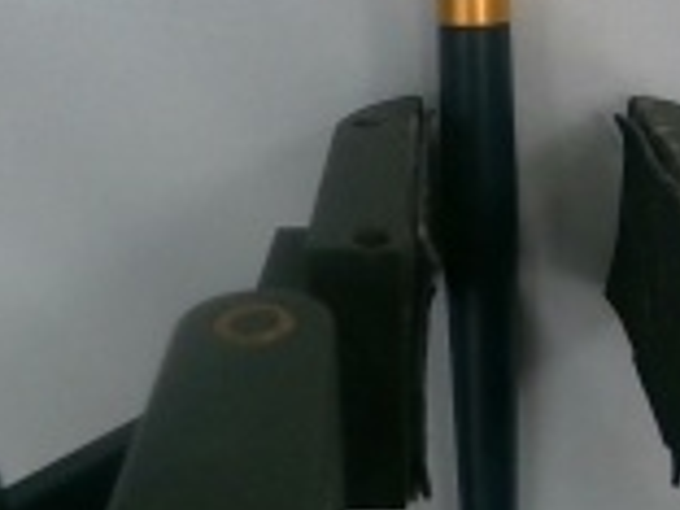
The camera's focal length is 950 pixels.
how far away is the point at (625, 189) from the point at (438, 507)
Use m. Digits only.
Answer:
0.048
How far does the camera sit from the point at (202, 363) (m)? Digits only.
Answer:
0.068
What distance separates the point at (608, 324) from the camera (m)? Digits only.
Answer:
0.108
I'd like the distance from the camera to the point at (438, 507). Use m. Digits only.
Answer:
0.119
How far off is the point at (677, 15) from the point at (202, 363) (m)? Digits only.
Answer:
0.062
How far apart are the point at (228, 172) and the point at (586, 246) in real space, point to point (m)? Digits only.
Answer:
0.041
